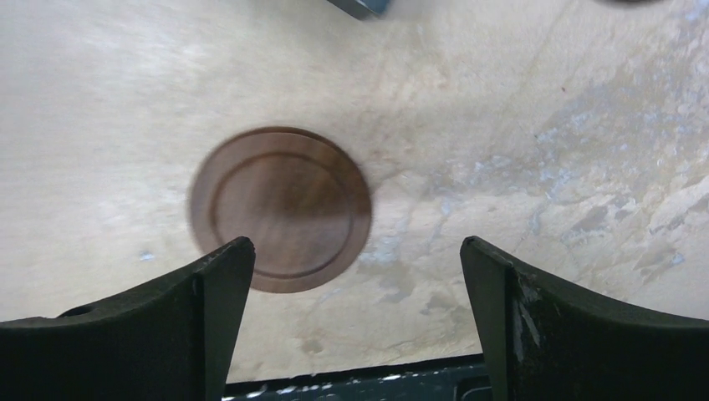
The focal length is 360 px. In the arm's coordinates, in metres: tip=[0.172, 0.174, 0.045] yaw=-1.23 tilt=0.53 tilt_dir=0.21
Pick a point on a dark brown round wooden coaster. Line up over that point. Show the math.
Dark brown round wooden coaster: pixel (282, 191)
Going straight down, the gripper lands at: (351, 205)
Gap right in the image ≈ -0.035 m
Gap up in the image ≈ 0.010 m
Image right, in the arm's axes = (cos(yaw), sin(yaw)) = (cos(-1.23), sin(-1.23)) = (0.334, -0.942)
Image up, in the arm's axes = (-sin(yaw), cos(yaw)) = (0.942, 0.334)
Move = gap right × image right + gap up × image up = -0.035 × (0.334, -0.942) + 0.010 × (0.942, 0.334) = (-0.002, 0.036) m
Target = tip + move = (0.172, 0.174) + (-0.002, 0.036) = (0.170, 0.210) m
Length of the move = √((-0.002)² + 0.036²) = 0.036 m
Lined up to begin with (within 0.02 m)? 0.036 ≥ 0.02, so no
